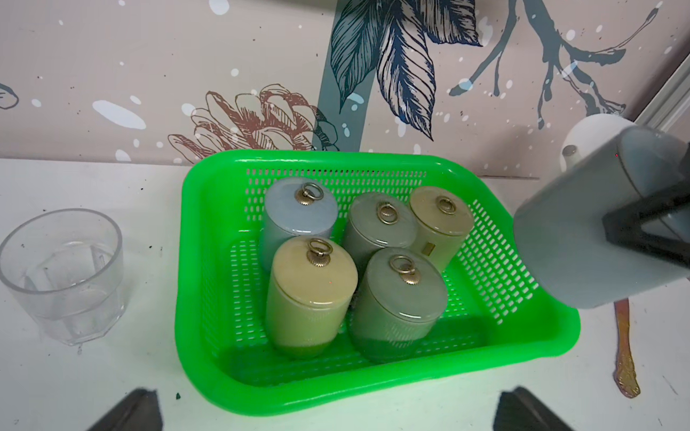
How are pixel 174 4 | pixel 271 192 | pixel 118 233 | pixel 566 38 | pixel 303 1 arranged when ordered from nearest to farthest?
1. pixel 118 233
2. pixel 271 192
3. pixel 174 4
4. pixel 303 1
5. pixel 566 38

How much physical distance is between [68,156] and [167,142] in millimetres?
129

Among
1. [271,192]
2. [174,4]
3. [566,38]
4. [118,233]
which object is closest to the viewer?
[118,233]

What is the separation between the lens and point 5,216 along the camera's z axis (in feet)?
1.231

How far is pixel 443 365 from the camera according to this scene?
288 millimetres

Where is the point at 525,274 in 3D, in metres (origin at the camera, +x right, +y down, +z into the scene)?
(0.196, 0.060, 0.405)

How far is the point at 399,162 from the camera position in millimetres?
459

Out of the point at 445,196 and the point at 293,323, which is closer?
the point at 293,323

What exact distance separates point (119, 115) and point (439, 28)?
45.9 cm

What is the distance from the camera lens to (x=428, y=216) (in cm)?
40.6

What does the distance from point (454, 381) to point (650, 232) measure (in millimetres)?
264

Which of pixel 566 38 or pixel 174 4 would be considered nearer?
pixel 174 4

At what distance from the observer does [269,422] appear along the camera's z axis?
1.035 feet

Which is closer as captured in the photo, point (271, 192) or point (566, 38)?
point (271, 192)

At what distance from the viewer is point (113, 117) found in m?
0.458

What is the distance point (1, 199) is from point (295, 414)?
39.3 centimetres

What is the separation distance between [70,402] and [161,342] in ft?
0.246

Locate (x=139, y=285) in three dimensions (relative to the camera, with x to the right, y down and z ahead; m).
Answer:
(-0.213, 0.067, 0.366)

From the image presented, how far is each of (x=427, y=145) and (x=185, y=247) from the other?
474mm

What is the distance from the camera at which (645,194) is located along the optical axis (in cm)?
17.8

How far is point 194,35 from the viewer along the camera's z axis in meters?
0.428

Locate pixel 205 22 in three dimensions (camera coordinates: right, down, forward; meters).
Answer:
(-0.171, -0.221, 0.423)

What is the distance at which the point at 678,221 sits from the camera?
0.168 meters
